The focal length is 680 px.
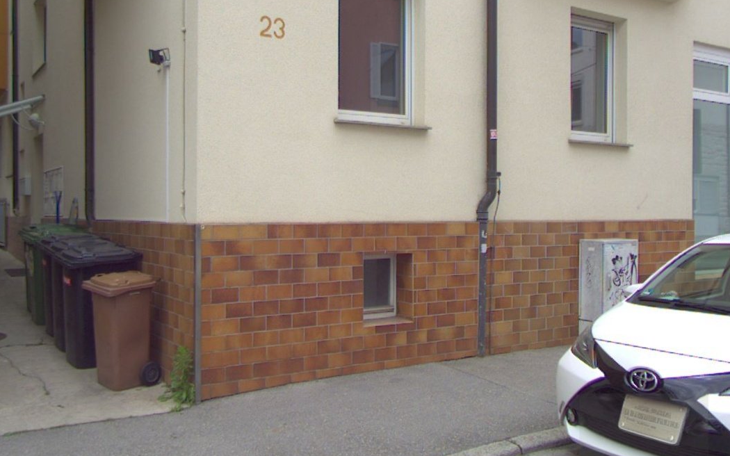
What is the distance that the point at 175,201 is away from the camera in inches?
218

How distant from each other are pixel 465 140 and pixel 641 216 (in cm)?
291

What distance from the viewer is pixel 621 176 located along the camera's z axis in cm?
851

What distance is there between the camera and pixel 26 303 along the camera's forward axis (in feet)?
27.0

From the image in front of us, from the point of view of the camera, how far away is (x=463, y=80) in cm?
700

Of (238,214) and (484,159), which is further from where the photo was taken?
(484,159)

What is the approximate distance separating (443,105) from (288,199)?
1.99 meters

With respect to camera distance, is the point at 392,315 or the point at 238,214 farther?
the point at 392,315

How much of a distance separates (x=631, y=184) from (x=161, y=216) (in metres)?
5.71

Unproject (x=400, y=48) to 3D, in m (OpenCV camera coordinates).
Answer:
(0.33, -1.70, 6.78)

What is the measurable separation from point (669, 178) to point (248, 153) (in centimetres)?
591

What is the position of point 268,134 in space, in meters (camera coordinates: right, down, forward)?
(-0.82, -0.75, 5.68)

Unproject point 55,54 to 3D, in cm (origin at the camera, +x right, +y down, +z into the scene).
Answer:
(-452, -244, 957)

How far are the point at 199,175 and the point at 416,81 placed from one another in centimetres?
246

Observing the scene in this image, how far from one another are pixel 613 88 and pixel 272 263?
5.09 metres

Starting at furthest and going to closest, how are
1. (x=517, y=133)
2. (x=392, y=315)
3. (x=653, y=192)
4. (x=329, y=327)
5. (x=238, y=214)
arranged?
(x=653, y=192)
(x=517, y=133)
(x=392, y=315)
(x=329, y=327)
(x=238, y=214)

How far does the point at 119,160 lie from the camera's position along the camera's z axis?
6894mm

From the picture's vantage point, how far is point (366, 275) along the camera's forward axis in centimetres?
676

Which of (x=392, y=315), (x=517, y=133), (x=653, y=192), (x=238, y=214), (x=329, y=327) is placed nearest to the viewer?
(x=238, y=214)

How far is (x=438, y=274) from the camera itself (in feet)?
22.2

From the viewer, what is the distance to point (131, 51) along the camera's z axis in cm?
647

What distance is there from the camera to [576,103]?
9605mm

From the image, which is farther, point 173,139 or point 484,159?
point 484,159
